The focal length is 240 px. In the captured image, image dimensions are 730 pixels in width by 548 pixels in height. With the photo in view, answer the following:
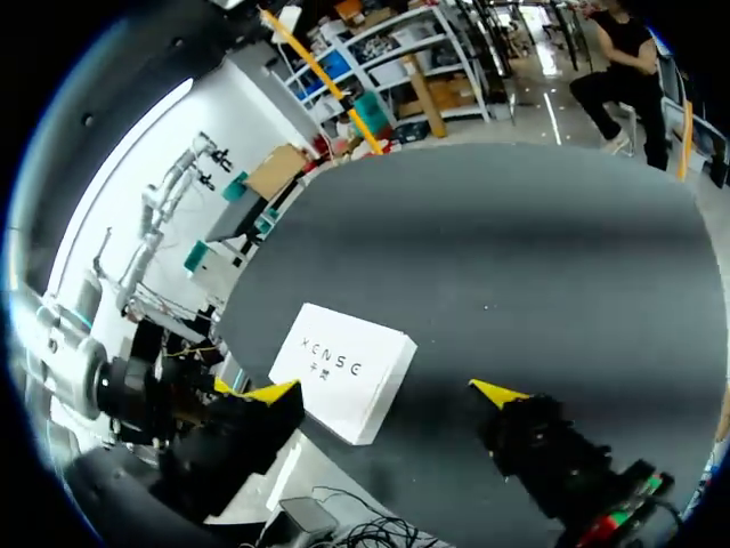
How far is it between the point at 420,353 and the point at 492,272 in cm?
14.7

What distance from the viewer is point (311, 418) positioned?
0.321 metres

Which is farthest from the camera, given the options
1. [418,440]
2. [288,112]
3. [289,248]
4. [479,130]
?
[288,112]

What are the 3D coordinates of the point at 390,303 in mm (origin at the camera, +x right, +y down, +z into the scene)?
(14, 16, 361)

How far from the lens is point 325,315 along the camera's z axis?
1.173 ft

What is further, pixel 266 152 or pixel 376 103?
pixel 266 152

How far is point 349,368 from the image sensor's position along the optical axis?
0.290 meters

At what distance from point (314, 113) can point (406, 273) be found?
3.591m

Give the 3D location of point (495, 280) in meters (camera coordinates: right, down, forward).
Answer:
(0.153, -0.016, 0.295)

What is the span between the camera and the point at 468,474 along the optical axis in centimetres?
19.1

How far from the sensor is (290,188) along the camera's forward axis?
310.6 centimetres

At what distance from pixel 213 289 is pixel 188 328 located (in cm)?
97.3

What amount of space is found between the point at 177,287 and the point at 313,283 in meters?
2.801

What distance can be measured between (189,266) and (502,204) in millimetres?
2841

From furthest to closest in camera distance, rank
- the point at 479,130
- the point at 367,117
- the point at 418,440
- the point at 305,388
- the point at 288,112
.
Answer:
the point at 288,112, the point at 367,117, the point at 479,130, the point at 305,388, the point at 418,440

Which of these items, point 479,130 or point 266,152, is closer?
point 479,130

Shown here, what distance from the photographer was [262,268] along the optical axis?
654mm

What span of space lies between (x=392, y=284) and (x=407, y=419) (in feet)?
0.667

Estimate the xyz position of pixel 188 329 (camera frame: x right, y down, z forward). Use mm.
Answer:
(-1509, 288, 1407)

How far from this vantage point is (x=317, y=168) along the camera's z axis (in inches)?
127.14

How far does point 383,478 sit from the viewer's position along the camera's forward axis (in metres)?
0.228

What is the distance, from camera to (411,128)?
2.210m

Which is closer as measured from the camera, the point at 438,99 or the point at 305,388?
the point at 305,388
